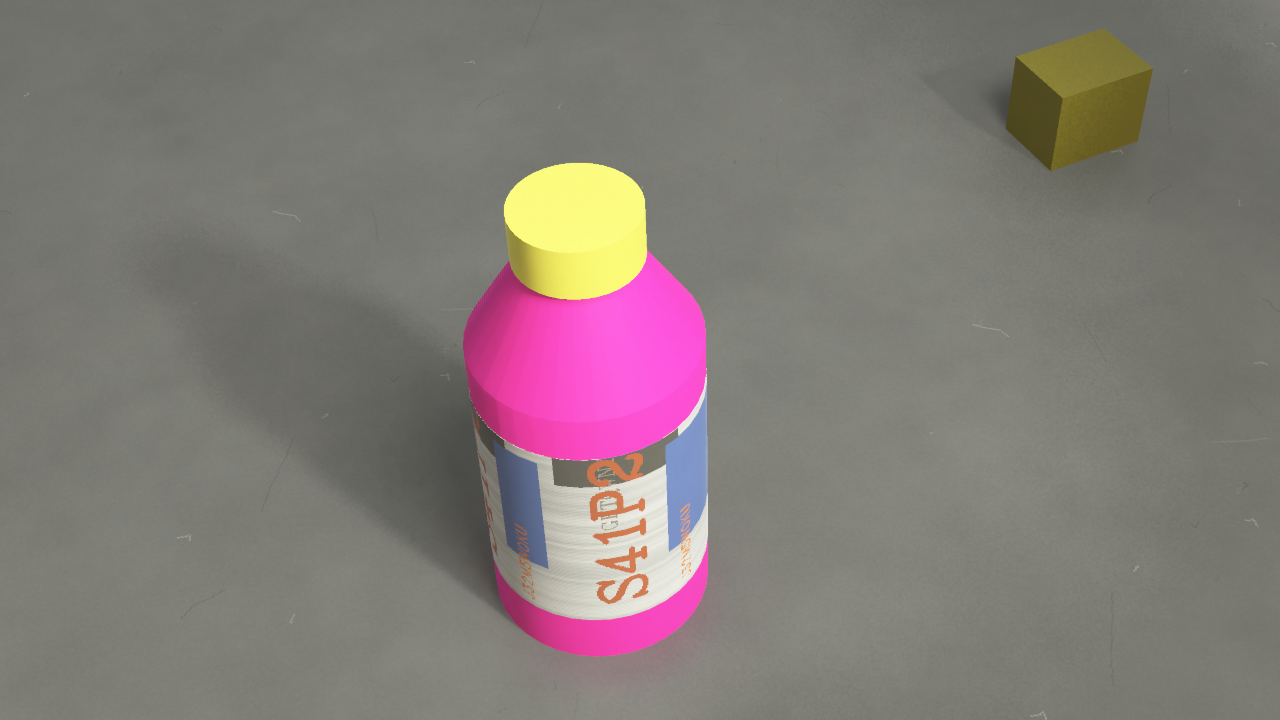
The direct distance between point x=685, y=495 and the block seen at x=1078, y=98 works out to 222mm.
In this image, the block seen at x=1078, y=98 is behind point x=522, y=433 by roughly 166mm.
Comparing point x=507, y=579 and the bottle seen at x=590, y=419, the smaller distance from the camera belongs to the bottle seen at x=590, y=419.
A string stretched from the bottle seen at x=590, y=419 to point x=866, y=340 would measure 159mm.
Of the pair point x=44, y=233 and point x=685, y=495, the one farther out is point x=44, y=233.
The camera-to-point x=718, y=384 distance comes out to 500mm.
